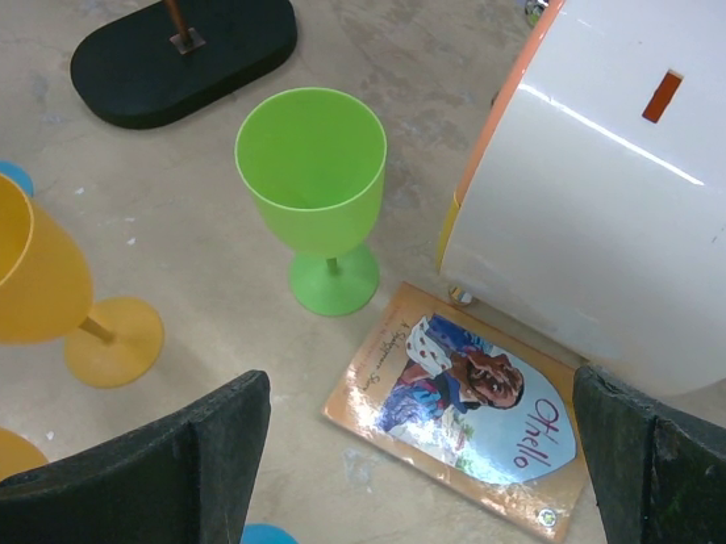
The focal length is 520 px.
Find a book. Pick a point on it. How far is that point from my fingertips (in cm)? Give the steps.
Where the fingertips would meet: at (416, 377), depth ≈ 15.0 cm
Book: at (471, 406), depth ≈ 40.0 cm
Forward = object depth - fingertip depth = 40.0 - 15.0 = 25.0 cm
Right of the fingertips ≈ 4.1 cm
Down from the fingertips ≈ 4.9 cm
Straight-line distance = sqrt(forward^2 + right^2 + down^2) = sqrt(25.0^2 + 4.1^2 + 4.9^2) = 25.8 cm
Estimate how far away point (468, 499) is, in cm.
38.3
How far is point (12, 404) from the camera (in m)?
0.384
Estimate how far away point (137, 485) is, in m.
0.082
